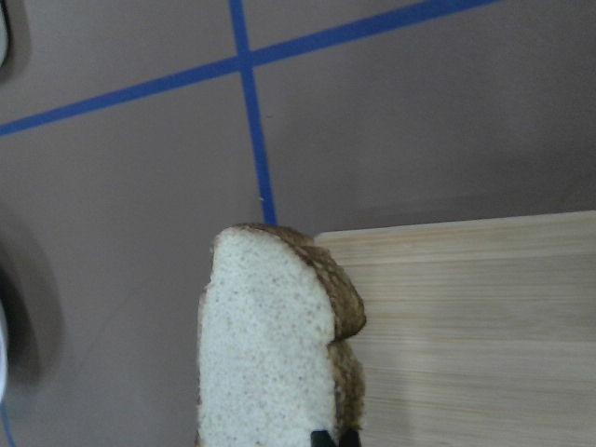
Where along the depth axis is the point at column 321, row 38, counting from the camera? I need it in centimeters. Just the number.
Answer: 26.6
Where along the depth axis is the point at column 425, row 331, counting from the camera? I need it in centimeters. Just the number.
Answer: 25.0
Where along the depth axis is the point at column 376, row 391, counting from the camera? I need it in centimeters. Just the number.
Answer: 27.1
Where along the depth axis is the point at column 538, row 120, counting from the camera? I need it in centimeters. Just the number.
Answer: 22.7
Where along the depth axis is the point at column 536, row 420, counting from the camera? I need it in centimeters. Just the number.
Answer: 23.3
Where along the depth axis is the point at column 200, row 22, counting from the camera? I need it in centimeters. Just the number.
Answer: 29.9
